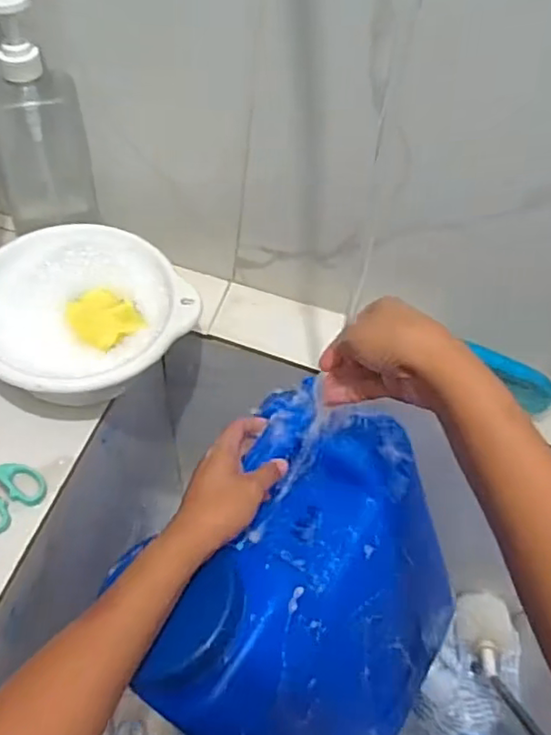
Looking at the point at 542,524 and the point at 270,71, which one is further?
the point at 270,71

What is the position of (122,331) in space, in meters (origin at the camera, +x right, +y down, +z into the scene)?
(-0.148, -0.034, 0.568)

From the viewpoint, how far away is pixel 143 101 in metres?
0.575

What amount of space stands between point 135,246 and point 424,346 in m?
0.333

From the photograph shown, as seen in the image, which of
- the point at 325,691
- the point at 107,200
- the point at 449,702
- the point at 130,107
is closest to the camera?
the point at 325,691

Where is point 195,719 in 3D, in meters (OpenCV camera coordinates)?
(-0.061, 0.264, 0.440)

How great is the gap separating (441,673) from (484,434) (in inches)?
26.72

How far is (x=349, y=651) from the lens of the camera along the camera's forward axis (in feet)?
1.740

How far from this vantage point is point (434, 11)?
46.1cm

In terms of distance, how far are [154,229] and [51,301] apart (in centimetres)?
16.3

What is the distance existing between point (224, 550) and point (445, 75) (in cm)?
40.8

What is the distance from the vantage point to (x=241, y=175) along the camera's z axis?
59.8cm

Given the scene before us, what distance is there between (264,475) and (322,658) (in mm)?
157

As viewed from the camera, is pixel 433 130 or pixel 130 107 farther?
pixel 130 107

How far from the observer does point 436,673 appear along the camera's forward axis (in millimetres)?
878

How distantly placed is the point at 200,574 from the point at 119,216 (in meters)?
0.401

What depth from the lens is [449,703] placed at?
2.809ft

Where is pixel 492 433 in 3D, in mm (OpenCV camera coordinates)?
(114, 36, 341)

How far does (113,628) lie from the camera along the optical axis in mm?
365

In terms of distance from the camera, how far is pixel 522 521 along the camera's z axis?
0.322m

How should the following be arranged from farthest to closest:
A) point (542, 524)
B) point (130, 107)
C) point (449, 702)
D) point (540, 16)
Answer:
point (449, 702)
point (130, 107)
point (540, 16)
point (542, 524)

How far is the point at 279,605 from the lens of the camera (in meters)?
0.470

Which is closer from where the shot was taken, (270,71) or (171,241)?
(270,71)
